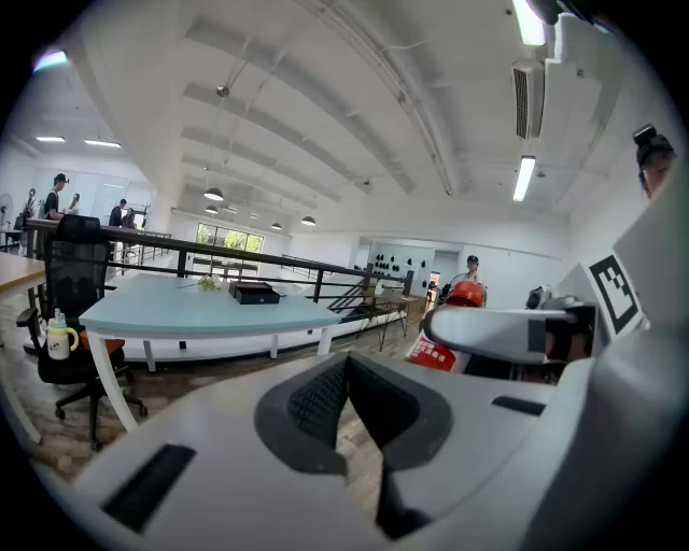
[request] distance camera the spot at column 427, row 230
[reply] 13 feet.
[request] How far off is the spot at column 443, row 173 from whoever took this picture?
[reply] 9 feet.
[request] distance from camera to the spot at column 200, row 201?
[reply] 14 feet.
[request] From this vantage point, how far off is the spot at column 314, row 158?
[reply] 12 feet.
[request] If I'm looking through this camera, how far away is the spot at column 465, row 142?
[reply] 6 feet.
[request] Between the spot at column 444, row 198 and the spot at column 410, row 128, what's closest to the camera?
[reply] The spot at column 410, row 128.
